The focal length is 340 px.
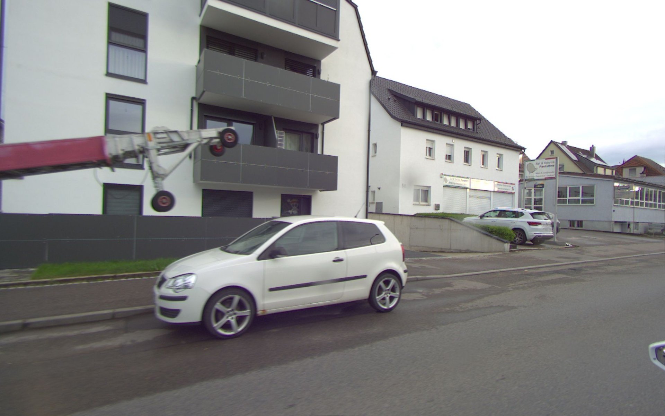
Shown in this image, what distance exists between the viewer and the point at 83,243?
779 cm

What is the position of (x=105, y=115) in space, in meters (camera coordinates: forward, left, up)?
(11.09, 7.46, 2.95)

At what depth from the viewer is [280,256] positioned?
4579mm

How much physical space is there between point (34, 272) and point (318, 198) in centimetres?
997

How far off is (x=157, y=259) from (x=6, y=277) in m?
2.61

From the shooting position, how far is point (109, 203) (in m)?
11.2

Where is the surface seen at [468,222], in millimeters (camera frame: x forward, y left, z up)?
(15012, -5854, -515)

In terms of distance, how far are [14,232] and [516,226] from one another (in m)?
17.4

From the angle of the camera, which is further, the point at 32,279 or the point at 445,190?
the point at 445,190

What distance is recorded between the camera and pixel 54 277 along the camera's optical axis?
6.50 metres

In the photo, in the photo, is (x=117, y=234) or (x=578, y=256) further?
(x=578, y=256)

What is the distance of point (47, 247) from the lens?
7.43 meters

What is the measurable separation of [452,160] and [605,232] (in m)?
11.2

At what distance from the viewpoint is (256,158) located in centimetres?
1197

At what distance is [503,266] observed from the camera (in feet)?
32.4

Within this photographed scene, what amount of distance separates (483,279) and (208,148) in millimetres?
6569

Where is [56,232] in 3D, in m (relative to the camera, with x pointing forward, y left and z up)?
(7.50, 6.14, -0.47)

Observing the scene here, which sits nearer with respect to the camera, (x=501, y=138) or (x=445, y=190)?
(x=445, y=190)

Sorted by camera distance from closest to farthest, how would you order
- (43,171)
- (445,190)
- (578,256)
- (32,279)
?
1. (43,171)
2. (32,279)
3. (578,256)
4. (445,190)

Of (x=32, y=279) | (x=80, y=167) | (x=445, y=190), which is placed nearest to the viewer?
(x=80, y=167)

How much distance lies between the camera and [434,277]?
8.20m

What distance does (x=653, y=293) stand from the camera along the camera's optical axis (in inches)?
267

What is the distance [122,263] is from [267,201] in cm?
679
